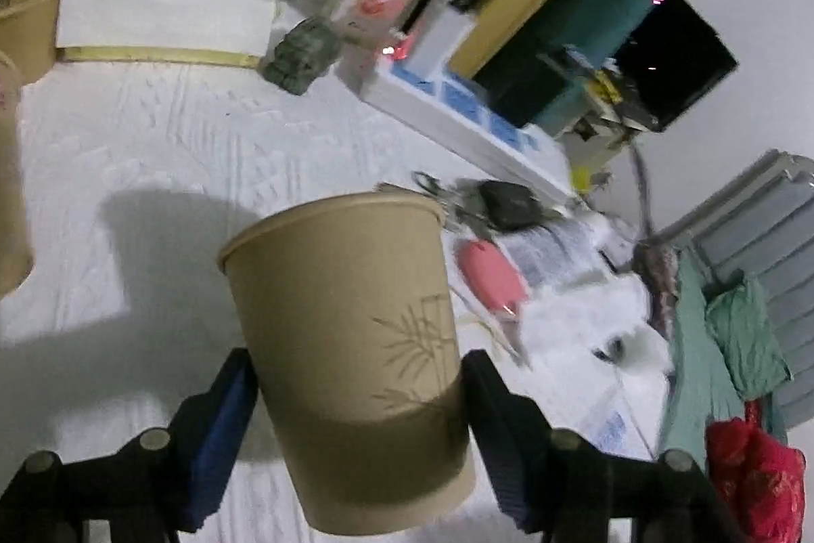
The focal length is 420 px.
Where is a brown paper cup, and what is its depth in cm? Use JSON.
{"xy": [336, 284], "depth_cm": 9.9}
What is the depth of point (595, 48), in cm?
63.0
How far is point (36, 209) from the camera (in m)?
0.145
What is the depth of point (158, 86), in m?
0.208
